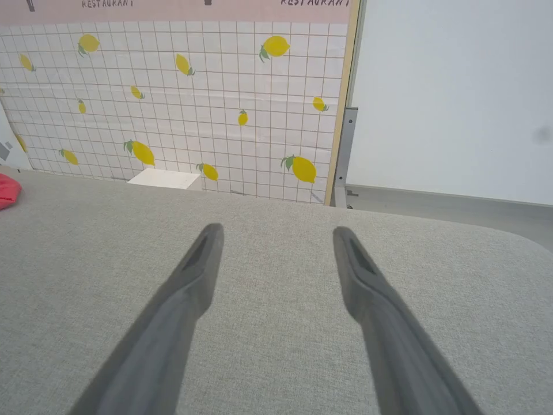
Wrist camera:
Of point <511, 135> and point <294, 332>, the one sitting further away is point <511, 135>.
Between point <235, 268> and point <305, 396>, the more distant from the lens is point <235, 268>.
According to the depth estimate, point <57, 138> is 42.1 inches from the camera.
